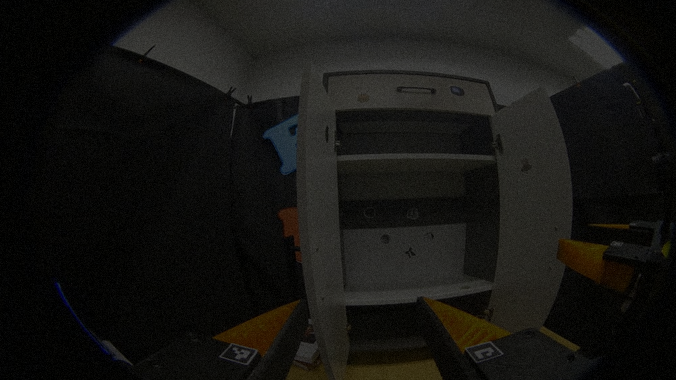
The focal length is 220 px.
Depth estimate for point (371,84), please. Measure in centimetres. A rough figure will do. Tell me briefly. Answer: 54 centimeters.
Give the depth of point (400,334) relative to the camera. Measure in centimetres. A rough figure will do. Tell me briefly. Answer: Looks like 55 centimeters.
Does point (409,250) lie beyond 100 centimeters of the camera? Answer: No
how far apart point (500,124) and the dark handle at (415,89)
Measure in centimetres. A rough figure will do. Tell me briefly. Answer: roughly 26 centimeters
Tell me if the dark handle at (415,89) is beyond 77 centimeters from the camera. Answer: No
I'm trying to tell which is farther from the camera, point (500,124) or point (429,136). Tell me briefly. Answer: Looks like point (429,136).
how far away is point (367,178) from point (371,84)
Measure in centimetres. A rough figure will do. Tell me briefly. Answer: ~39 centimeters
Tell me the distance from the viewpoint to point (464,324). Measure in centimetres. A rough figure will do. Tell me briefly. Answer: The camera is 9 centimeters from point (464,324).
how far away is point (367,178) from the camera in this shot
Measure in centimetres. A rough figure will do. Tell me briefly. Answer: The camera is 79 centimeters from point (367,178).
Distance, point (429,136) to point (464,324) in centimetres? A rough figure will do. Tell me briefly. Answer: 81 centimeters
